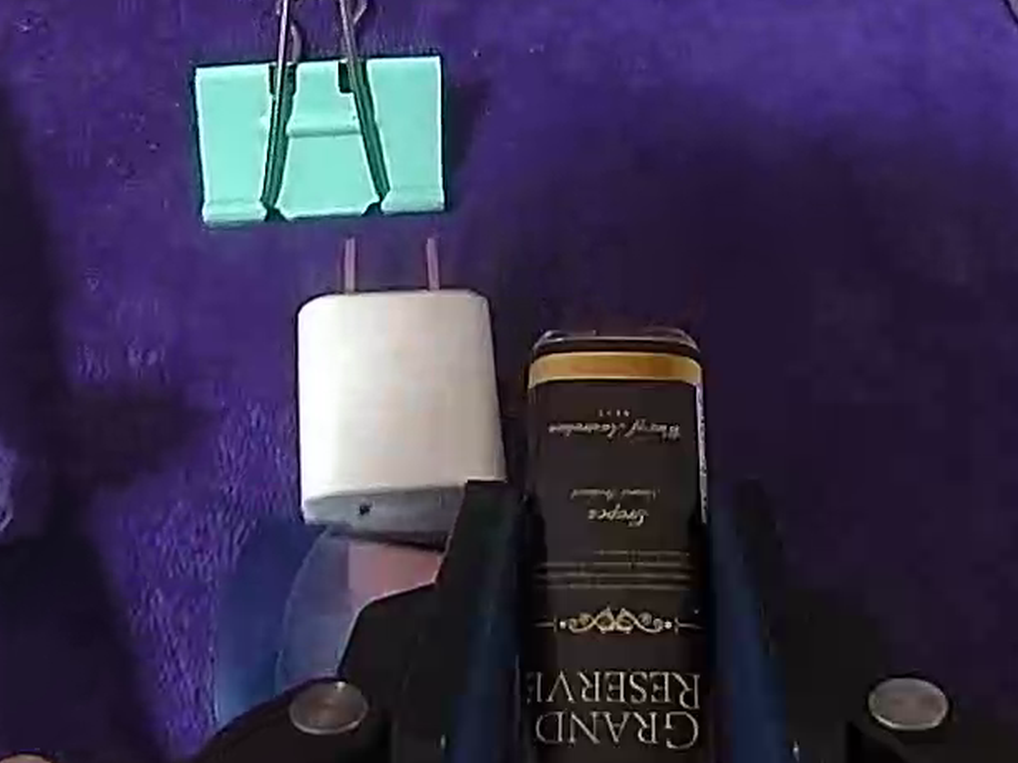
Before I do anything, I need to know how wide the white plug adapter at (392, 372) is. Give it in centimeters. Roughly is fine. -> 3
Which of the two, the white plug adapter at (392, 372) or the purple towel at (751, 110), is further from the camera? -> purple towel
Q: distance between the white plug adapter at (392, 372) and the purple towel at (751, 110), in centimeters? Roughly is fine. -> 10
